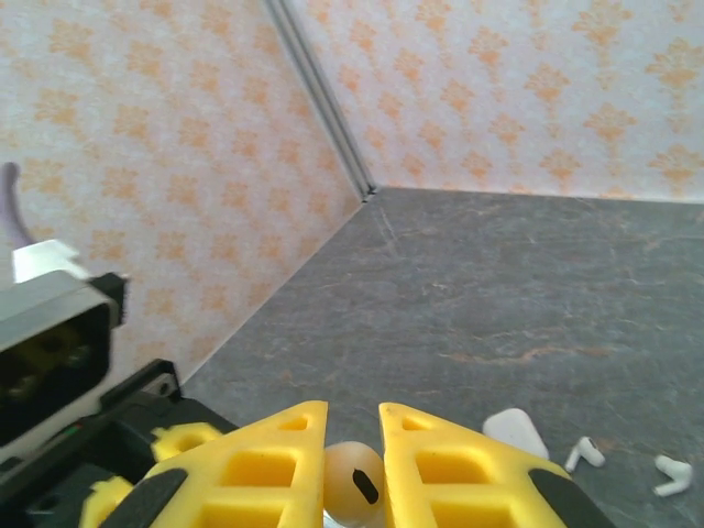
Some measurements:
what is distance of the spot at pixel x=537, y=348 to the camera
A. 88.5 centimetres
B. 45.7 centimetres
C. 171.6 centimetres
B
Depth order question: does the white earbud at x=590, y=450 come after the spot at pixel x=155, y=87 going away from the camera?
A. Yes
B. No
B
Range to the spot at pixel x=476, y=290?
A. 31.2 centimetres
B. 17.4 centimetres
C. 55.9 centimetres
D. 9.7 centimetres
C
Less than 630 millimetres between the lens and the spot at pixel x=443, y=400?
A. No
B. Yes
B
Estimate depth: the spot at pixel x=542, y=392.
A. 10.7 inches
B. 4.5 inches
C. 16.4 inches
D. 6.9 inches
C
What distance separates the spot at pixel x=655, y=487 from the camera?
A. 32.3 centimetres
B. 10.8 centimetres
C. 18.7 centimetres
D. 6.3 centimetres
A
